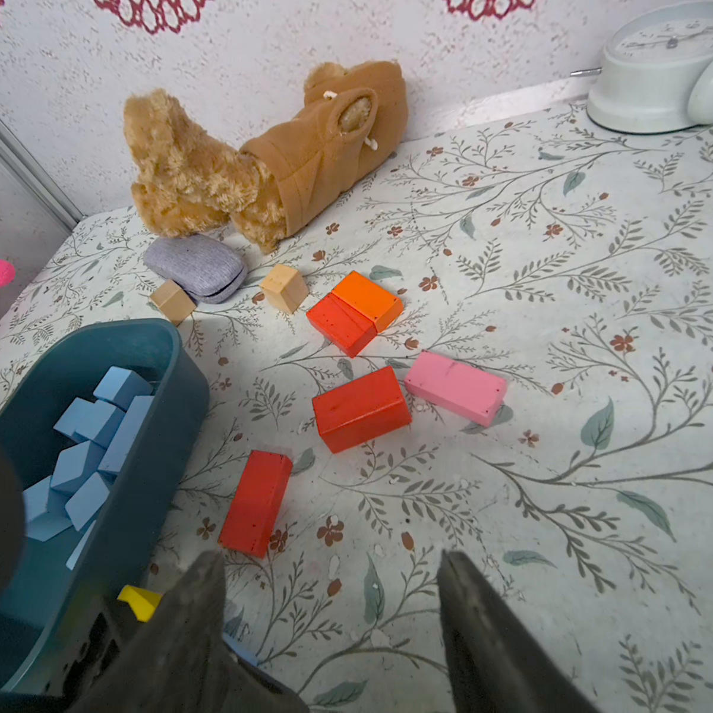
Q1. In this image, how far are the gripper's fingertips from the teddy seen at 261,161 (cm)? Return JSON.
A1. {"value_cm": 36.4}

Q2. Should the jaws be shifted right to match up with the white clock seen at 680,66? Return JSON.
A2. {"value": true}

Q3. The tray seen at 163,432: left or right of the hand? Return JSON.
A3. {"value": "left"}

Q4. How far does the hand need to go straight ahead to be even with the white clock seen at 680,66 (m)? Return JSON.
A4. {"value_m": 0.322}

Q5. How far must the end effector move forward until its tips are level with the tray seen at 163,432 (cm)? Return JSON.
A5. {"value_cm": 16.1}

